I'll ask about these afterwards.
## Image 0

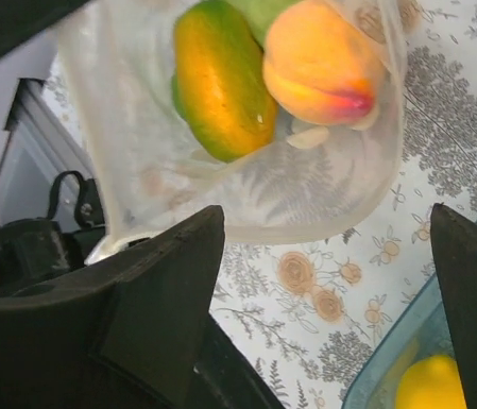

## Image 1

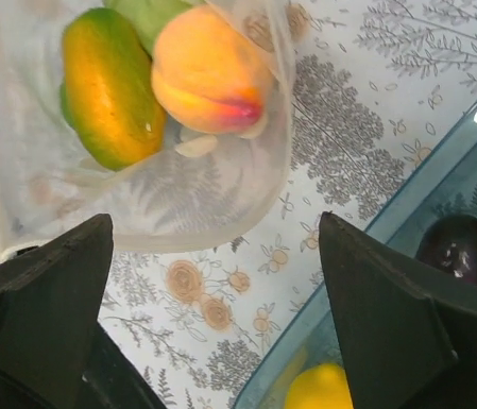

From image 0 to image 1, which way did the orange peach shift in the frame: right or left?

left

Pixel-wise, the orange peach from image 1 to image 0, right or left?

right

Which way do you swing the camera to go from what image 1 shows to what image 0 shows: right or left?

left

